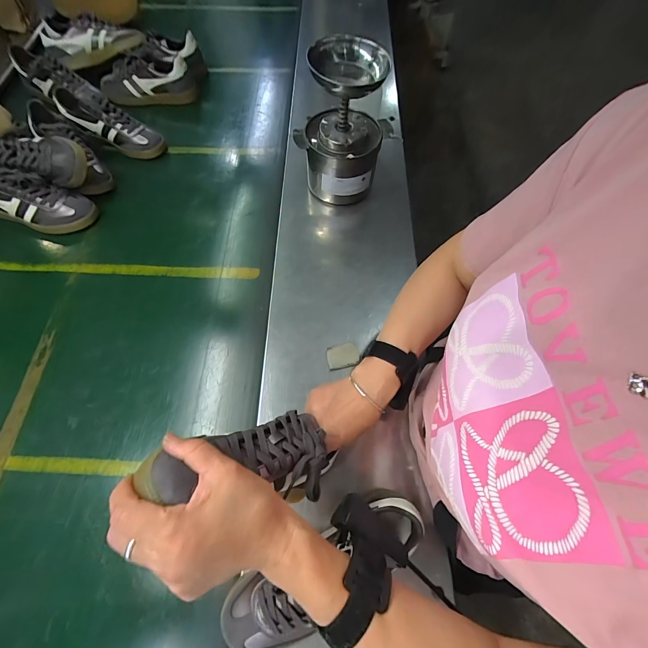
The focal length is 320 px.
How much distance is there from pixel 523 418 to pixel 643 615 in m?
0.104

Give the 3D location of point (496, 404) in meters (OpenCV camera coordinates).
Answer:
(0.135, 0.063, 0.251)

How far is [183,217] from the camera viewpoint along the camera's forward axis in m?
0.822

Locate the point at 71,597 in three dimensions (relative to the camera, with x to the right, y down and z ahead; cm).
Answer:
(-32.9, 35.7, 41.7)

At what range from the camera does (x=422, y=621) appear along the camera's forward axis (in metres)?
0.237

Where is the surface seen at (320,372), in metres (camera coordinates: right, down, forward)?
(-0.006, 0.080, 0.527)

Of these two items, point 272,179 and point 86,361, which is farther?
point 272,179

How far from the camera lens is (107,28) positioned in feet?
2.797

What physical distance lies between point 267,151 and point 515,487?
851mm

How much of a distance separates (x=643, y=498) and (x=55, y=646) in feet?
2.060

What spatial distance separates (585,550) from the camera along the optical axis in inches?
6.74

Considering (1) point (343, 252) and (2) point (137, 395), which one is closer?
(2) point (137, 395)

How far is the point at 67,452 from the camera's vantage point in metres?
0.492

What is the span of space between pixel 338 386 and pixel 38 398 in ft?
1.653

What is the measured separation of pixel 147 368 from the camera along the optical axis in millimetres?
547

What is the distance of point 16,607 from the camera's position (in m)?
0.410

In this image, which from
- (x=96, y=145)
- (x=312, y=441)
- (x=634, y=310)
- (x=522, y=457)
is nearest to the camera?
(x=634, y=310)

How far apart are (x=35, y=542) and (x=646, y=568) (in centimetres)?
64.7

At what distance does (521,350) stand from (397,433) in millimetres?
433

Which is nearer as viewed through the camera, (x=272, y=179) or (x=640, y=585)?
(x=640, y=585)

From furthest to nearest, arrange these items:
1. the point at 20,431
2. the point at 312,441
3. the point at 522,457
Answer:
1. the point at 20,431
2. the point at 312,441
3. the point at 522,457

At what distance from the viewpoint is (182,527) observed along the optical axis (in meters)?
0.206

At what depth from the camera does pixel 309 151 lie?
0.598m
